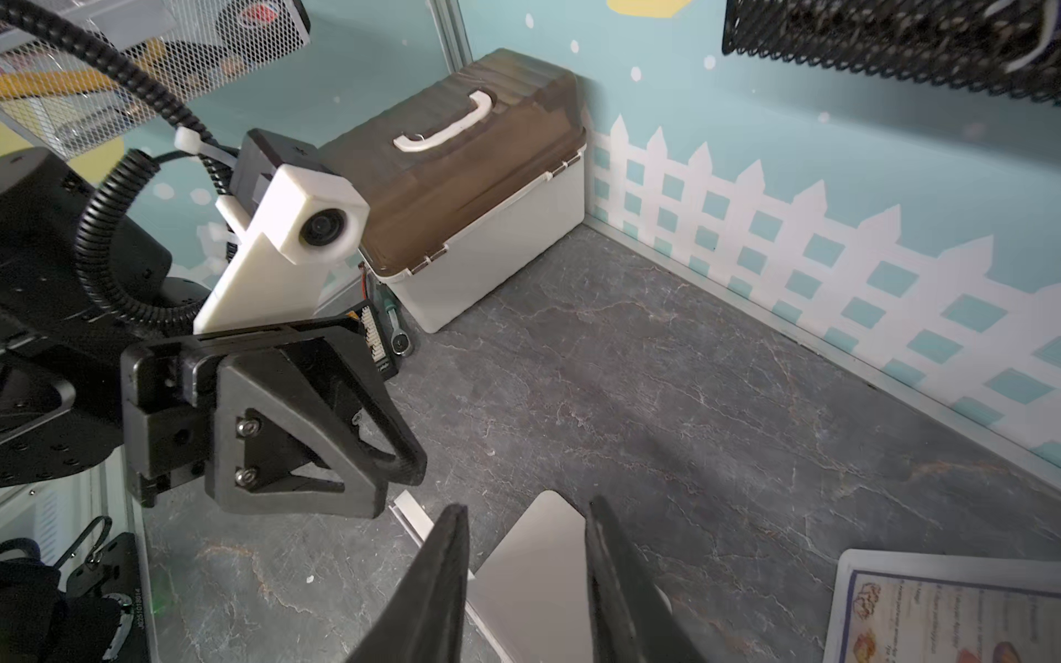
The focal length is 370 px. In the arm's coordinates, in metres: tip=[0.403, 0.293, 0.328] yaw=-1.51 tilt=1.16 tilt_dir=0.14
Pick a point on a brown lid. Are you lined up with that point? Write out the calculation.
Brown lid: at (432, 189)
Spot straight below the gripper: (580, 615)
Offset right in the picture ≈ -0.125 m
Offset up in the picture ≈ 0.348 m
Picture right, in the arm's axes = (cos(yaw), sin(yaw)) = (cos(-1.51), sin(-1.51)) = (0.061, -0.998)
Picture up, in the arm's axes = (-sin(yaw), cos(yaw)) = (0.998, 0.061)
Move = offset right · picture right + offset up · picture up = -0.125 · (0.061, -0.998) + 0.348 · (0.998, 0.061) = (0.340, 0.146) m
New position = tip + move = (0.403, 0.293) + (0.340, 0.146) = (0.743, 0.439) m
Length of the move = √(0.340² + 0.146²) = 0.370 m
Lined up (within 0.02 m)? 0.370 ≥ 0.02, so no
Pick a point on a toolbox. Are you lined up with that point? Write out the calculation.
Toolbox: at (462, 164)
Spot straight below the gripper: (580, 615)
Offset right in the picture ≈ -0.092 m
Offset up in the picture ≈ 0.378 m
Picture right, in the arm's axes = (cos(yaw), sin(yaw)) = (cos(-1.51), sin(-1.51)) = (0.061, -0.998)
Picture up, in the arm's axes = (-sin(yaw), cos(yaw)) = (0.998, 0.061)
Move = offset right · picture right + offset up · picture up = -0.092 · (0.061, -0.998) + 0.378 · (0.998, 0.061) = (0.372, 0.115) m
New position = tip + move = (0.403, 0.293) + (0.372, 0.115) = (0.775, 0.408) m
Length of the move = √(0.372² + 0.115²) = 0.389 m
Lined up (within 0.02 m)? 0.389 ≥ 0.02, so no
